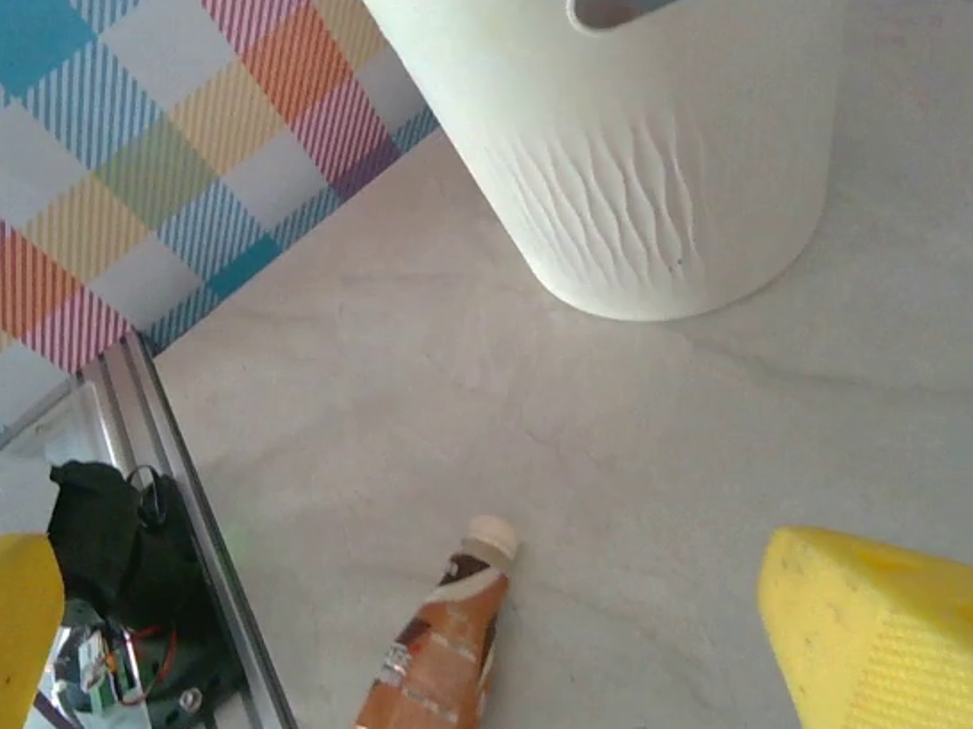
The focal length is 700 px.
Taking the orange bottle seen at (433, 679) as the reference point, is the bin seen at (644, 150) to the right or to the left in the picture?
right
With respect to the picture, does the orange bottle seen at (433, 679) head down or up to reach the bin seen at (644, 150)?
up
